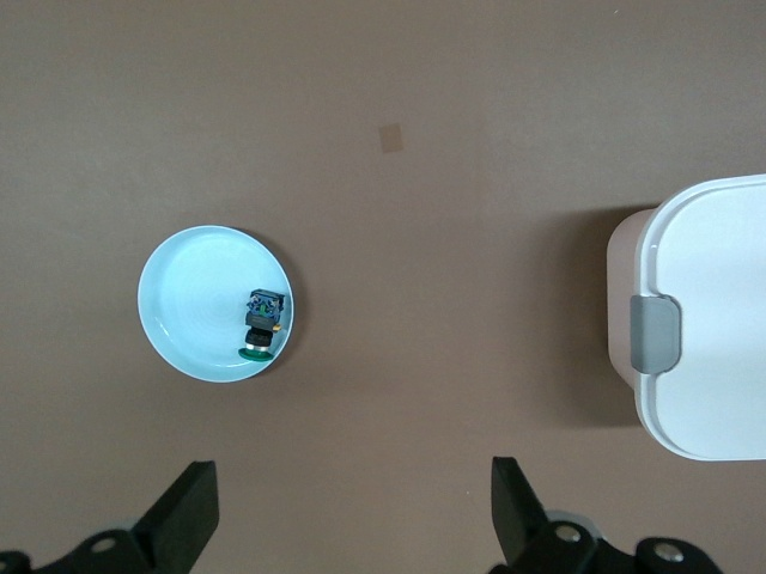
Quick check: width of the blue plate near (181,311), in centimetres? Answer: 18.4 cm.
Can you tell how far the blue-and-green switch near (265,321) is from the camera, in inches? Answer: 20.5 in.
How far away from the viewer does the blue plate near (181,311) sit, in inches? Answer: 21.8 in.
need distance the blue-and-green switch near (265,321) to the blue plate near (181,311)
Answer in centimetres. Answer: 11.4 cm.
